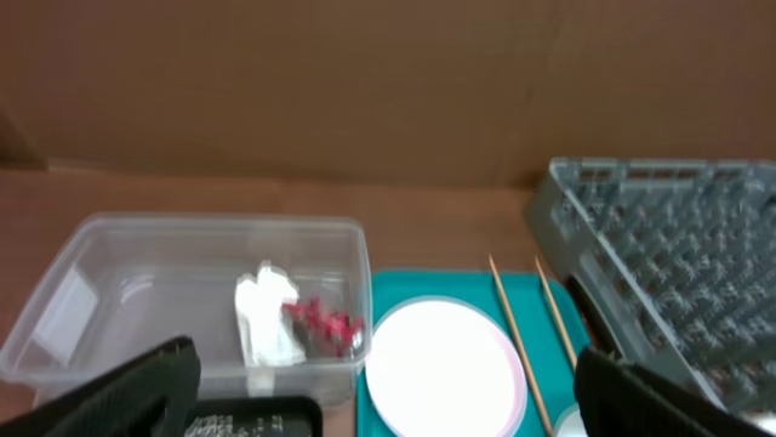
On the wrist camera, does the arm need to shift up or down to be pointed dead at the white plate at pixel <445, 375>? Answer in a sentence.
For pointing at the white plate at pixel <445, 375>, the required shift in the wrist image is down.
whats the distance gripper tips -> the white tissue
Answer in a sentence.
The separation between the fingertips and the white tissue measures 14.9 inches.
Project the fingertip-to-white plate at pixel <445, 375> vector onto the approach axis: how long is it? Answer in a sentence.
Depth-wise, along the approach, the white plate at pixel <445, 375> lies in front of the fingers by 10.5 inches.
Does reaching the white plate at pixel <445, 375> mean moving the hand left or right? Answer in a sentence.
To reach the white plate at pixel <445, 375>, the hand has to go right.
